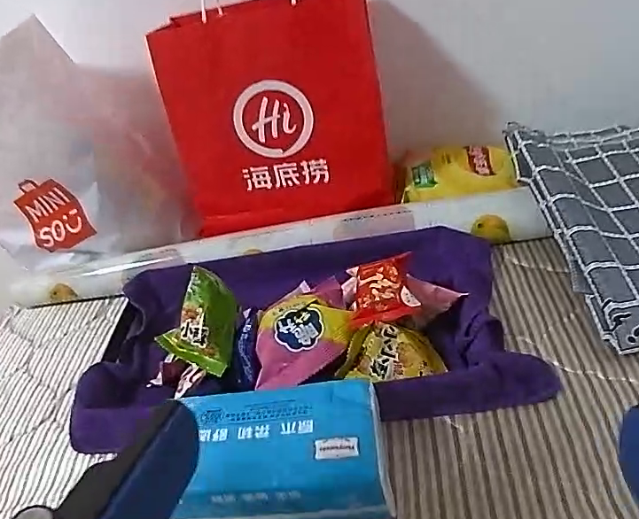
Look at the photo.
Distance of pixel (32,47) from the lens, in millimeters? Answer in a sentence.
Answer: Pixel (32,47) is at a depth of 495 mm.
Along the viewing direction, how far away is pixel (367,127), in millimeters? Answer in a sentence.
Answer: The distance from the camera to pixel (367,127) is 545 mm.
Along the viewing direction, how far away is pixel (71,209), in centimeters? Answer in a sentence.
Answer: The camera sees pixel (71,209) at a depth of 58.6 cm.
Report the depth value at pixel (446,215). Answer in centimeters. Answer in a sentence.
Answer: The distance from the camera to pixel (446,215) is 54.9 cm.
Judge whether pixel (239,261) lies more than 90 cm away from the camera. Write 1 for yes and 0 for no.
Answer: 0
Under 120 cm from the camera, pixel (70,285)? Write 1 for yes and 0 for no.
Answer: 1
